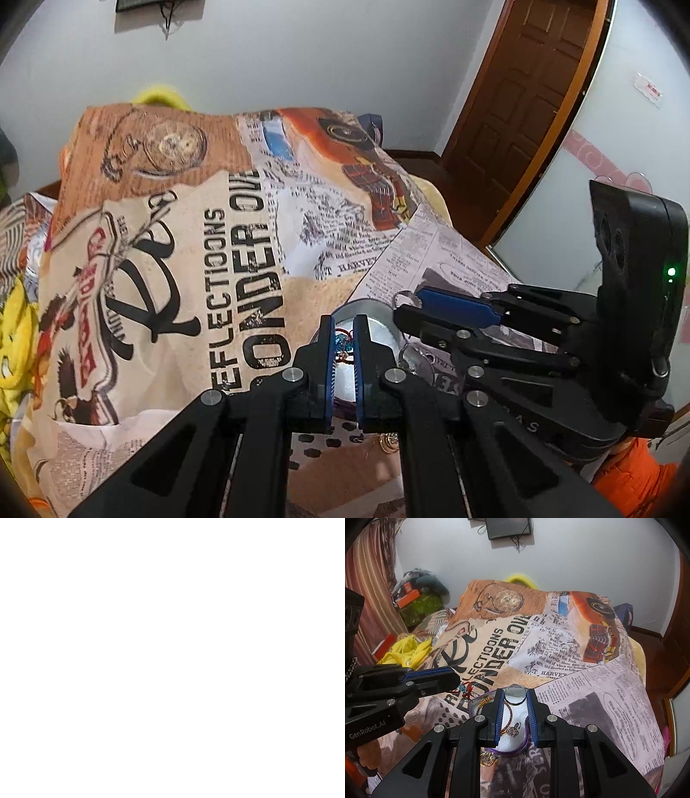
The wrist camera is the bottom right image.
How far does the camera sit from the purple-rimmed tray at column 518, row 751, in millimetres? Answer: Roughly 126 mm
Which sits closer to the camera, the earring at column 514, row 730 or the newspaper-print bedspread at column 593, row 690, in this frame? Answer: The earring
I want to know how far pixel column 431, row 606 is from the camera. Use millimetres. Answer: Roughly 1290 mm
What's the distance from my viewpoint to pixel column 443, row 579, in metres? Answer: Roughly 1.258 m
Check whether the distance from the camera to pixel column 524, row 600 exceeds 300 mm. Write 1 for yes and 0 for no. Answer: 1
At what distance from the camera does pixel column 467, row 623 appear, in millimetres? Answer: Roughly 464 mm
